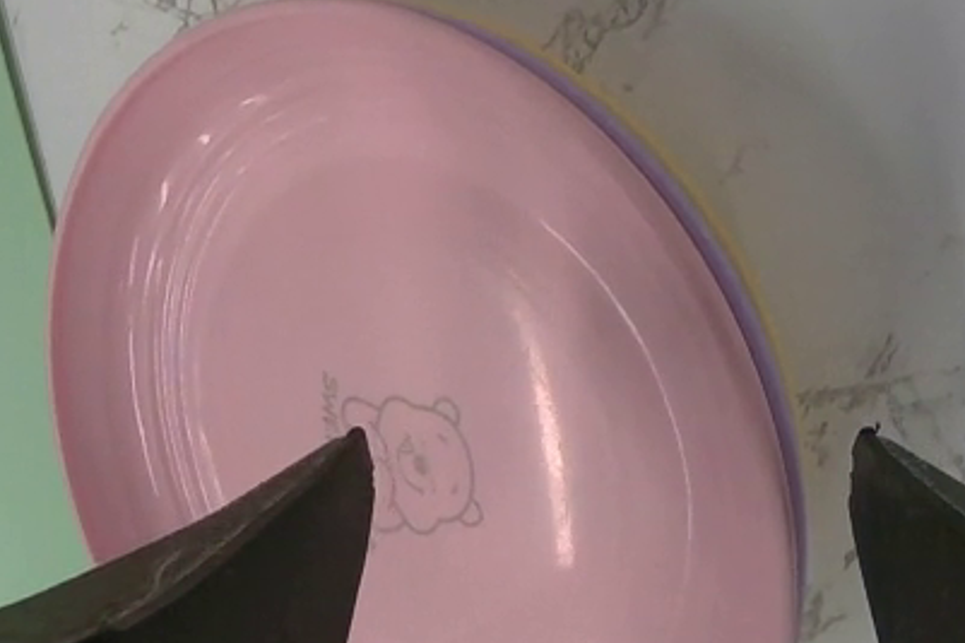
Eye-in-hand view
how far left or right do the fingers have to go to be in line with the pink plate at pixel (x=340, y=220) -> Left by 6.2 centimeters.
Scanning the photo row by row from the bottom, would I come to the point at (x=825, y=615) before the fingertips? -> Yes.
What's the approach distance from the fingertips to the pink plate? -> 8.0 centimeters.
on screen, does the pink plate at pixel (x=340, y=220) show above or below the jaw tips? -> Above.
